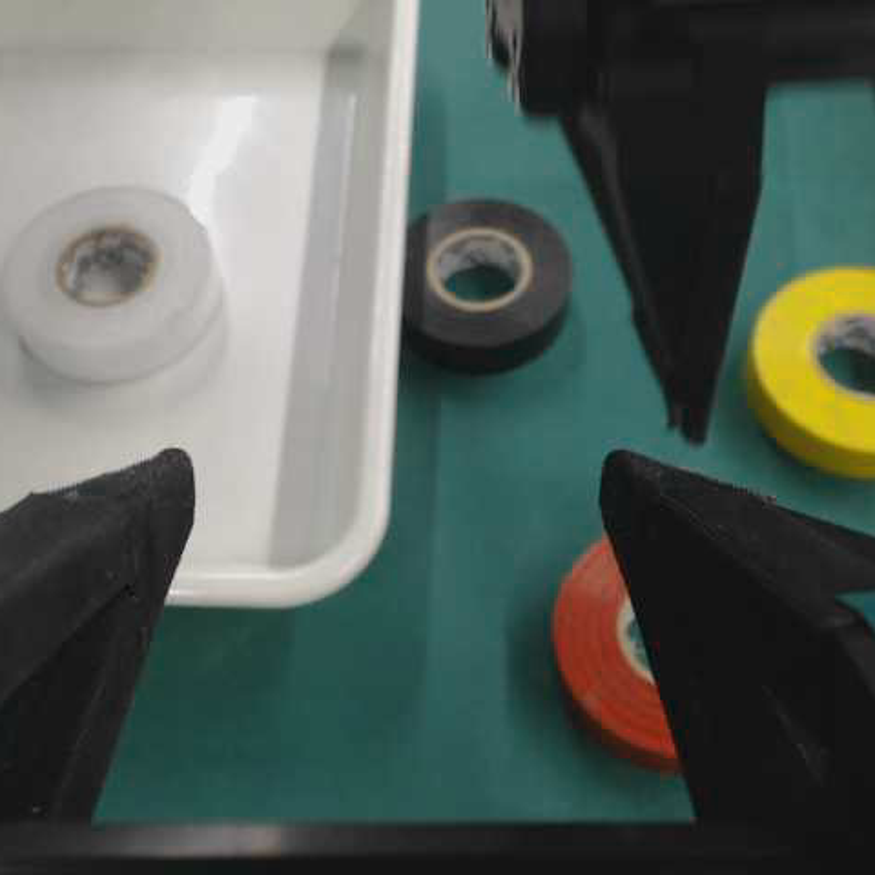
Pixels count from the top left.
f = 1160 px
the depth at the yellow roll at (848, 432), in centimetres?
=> 37.4 cm
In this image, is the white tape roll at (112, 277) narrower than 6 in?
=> yes
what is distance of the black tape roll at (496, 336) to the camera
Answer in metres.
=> 0.402 m
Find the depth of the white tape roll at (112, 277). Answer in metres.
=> 0.431 m
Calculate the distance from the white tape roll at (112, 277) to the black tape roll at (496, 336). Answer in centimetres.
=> 14.5 cm
